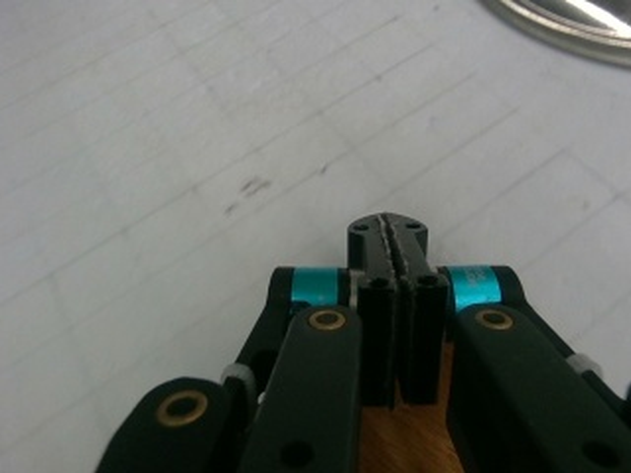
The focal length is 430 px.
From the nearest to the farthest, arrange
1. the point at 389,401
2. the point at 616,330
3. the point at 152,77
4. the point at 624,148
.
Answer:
the point at 389,401, the point at 616,330, the point at 624,148, the point at 152,77

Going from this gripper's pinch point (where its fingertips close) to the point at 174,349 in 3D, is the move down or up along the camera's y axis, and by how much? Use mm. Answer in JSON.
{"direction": "down", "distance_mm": 23}

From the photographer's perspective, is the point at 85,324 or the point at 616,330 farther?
the point at 85,324

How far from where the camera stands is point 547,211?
112 millimetres

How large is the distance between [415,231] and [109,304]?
0.284 feet

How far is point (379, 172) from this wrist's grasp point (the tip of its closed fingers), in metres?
0.030

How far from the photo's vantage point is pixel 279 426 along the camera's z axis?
0.049 m

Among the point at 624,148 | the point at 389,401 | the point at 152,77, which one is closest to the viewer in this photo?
the point at 389,401

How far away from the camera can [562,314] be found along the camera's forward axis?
10.1 cm

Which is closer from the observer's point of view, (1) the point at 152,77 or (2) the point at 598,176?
(2) the point at 598,176

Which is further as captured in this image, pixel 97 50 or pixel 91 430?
pixel 97 50

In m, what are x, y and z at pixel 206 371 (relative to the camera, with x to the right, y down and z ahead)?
(-0.027, 0.034, 0.109)

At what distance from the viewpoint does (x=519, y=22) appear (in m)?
0.143

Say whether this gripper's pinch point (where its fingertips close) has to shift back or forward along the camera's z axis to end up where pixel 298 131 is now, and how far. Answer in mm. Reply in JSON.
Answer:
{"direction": "forward", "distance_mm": 26}

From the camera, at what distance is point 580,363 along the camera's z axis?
62mm

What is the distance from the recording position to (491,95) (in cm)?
13.2

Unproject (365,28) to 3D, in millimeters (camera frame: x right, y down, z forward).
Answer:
(18, -76, 154)

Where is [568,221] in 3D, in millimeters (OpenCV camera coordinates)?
(68, -4, 110)

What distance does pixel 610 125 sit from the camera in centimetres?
12.1

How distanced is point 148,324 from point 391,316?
7.3cm

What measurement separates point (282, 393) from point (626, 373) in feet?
0.279

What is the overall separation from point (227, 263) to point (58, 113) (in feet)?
0.308

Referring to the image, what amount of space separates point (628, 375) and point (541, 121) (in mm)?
74

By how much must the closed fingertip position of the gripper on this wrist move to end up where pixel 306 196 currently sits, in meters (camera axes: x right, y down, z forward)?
(-0.018, -0.018, 0.015)

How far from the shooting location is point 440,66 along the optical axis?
5.56 inches

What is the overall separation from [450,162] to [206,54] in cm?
10.0

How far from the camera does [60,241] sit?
13.4 centimetres
